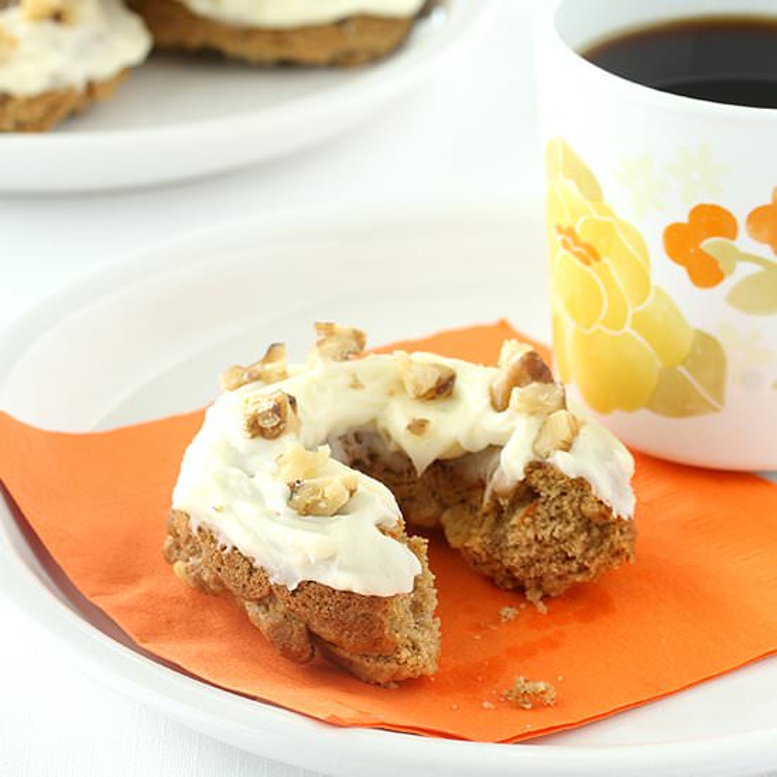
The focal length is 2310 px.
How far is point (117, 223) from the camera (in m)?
0.569
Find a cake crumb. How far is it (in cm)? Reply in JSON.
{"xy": [530, 694], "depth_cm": 37.3}
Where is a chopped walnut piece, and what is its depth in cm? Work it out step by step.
Pixel: (322, 495)
Opposite edges: (288, 503), (356, 485)
Apparent span = sqrt((356 - 288)**2 + (503 - 485)**2) = 70 px
Real span ~ 1.1 cm
Depth = focal length * real span / apparent span = 2310 * 1.1 / 70 = 36.3 cm
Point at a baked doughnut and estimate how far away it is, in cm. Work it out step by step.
Pixel: (377, 472)
Opposite edges: (170, 519), (632, 472)
Apparent span = sqrt((632 - 170)**2 + (519 - 472)**2) = 464 px
Real span ~ 7.9 cm
Depth = focal length * real span / apparent span = 2310 * 7.9 / 464 = 39.3 cm
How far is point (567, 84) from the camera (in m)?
0.410
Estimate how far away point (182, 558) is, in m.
0.396
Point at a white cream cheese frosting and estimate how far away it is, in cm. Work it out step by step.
Pixel: (384, 408)
Opposite edges: (177, 493), (609, 434)
Apparent span = sqrt((609 - 177)**2 + (493 - 434)**2) = 436 px
Real span ~ 7.4 cm
Depth = focal length * real span / apparent span = 2310 * 7.4 / 436 = 39.2 cm
